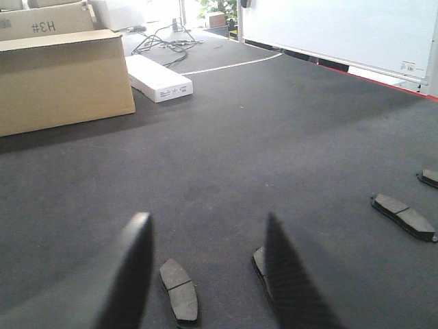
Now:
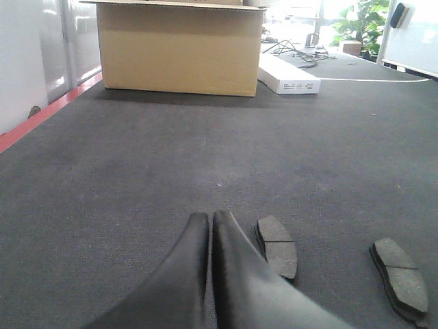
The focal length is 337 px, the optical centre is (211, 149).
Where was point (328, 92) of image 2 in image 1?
[201, 89]
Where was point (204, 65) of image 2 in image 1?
[73, 94]
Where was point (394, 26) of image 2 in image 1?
[245, 6]
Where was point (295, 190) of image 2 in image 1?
[187, 218]
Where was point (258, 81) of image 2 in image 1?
[134, 91]
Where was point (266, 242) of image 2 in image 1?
[169, 290]
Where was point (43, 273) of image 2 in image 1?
out of view
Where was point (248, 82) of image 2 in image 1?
[124, 100]
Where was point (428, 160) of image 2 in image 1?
[286, 148]
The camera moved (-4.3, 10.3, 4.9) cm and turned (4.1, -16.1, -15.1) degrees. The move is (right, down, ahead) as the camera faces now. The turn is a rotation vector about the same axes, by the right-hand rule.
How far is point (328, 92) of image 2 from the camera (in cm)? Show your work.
In image 1: (201, 89)
Lens distortion: small
Corrected for the turn = (201, 89) rotated by (-4.1, 16.1, 15.1) degrees = (310, 124)
Shift in y = 124 − 92 = 32 px
Pixels from centre = 124 − 149 = -25 px
Depth = (focal length × move down − pixels from centre × move ahead) / shift = (337 × 10.3 − (-25) × 4.9) / 32 = (3471.1 − (-122.5)) / 32 = 3593.6 / 32 = 112.3 cm
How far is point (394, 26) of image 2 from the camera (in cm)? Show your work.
In image 1: (245, 6)
Lens distortion: small
Corrected for the turn = (245, 6) rotated by (-4.1, 16.1, 15.1) degrees = (379, 50)
Shift in y = 50 − 26 = 24 px
Pixels from centre = 50 − 149 = -99 px
Depth = (focal length × move down − pixels from centre × move ahead) / shift = (337 × 10.3 − (-99) × 4.9) / 24 = (3471.1 − (-485.1)) / 24 = 3956.2 / 24 = 164.8 cm
